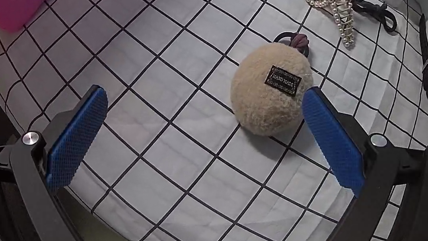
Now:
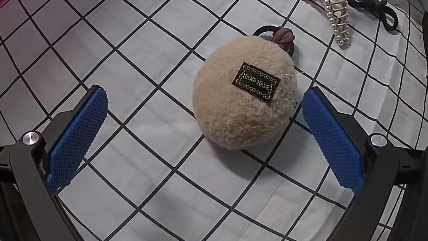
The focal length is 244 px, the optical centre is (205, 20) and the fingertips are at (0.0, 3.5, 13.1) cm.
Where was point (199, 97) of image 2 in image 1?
[238, 95]
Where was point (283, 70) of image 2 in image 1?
[303, 70]
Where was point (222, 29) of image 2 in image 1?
[248, 35]
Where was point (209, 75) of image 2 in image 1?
[245, 76]
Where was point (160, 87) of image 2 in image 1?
[200, 87]
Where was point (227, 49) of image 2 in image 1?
[257, 54]
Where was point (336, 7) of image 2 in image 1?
[343, 14]
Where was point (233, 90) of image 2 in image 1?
[266, 88]
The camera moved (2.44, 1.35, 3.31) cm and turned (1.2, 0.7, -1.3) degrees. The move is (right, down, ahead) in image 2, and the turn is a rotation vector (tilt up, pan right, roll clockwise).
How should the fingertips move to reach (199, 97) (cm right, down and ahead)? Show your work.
Match in image 1: (238, 95)
Lens distortion: small
With the camera's turn undone = (238, 95) rotated by (-1.2, -0.7, 1.3) degrees = (233, 101)
Parallax in x = 233 - 199 = 34 px
Pixels from centre = 233 - 205 = 28 px
Depth = (focal length * move right - pixels from centre * move ahead) / parallax = (244 * 2.44 - 28 * 3.31) / 34 = (595.36 - 92.68) / 34 = 502.68 / 34 = 14.8 cm
Right of the camera: about -0.4 cm
Down from the camera: about 4.9 cm
Offset = (right, down, depth) - fingertips = (-0.4, 4.9, 14.8) - (0.0, 3.5, 13.1) = (-0.4, 1.4, 1.7) cm
Between the fingers? no
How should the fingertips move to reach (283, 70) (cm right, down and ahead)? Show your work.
Match in image 1: (303, 70)
Lens distortion: too large to triangulate
Estimated depth: about 14.1 cm
Right of the camera: about 4.7 cm
Down from the camera: about 3.0 cm
Offset = (right, down, depth) - fingertips = (4.7, 3.0, 14.1) - (0.0, 3.5, 13.1) = (4.7, -0.5, 1.0) cm
Between the fingers? maybe
